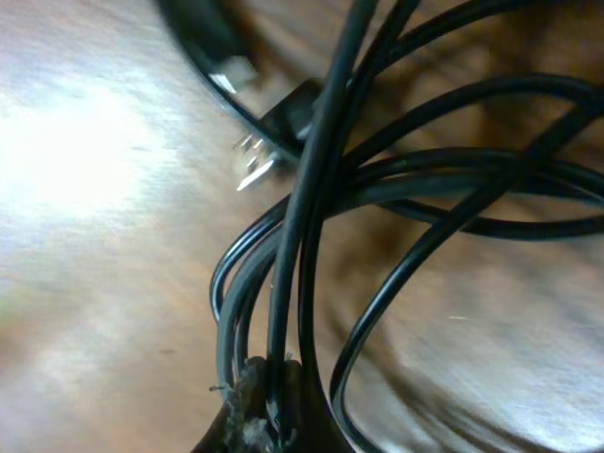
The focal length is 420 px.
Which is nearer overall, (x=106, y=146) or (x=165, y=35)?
(x=165, y=35)

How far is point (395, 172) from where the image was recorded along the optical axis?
0.090 meters

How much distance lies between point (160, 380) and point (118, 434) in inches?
1.95

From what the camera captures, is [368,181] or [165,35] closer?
[368,181]

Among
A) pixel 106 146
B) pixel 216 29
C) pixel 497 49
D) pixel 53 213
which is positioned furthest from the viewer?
pixel 53 213

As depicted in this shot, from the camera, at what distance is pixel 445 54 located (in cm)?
8.7

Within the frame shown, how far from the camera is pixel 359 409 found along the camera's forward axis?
121mm

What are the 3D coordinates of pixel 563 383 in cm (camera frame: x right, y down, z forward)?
(5.8, 3.5, 9.5)

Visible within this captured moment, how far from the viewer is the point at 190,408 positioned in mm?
153

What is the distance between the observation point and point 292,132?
0.104 m

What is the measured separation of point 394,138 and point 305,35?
3.3 centimetres

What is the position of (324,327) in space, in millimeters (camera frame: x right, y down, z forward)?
(6, 28, 118)

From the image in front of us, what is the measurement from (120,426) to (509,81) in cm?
19.1

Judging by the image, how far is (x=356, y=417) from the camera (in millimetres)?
122

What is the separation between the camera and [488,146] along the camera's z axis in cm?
8.8

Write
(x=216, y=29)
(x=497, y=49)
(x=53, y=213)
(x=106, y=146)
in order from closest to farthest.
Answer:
(x=497, y=49), (x=216, y=29), (x=106, y=146), (x=53, y=213)

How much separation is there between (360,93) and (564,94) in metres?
0.037

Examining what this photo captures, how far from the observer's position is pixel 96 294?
16.0 cm

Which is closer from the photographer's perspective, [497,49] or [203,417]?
[497,49]

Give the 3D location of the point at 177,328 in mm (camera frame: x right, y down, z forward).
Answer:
(-44, 36, 144)

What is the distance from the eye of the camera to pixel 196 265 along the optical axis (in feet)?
0.434

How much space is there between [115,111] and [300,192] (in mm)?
76

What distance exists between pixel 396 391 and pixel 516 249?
0.050 metres
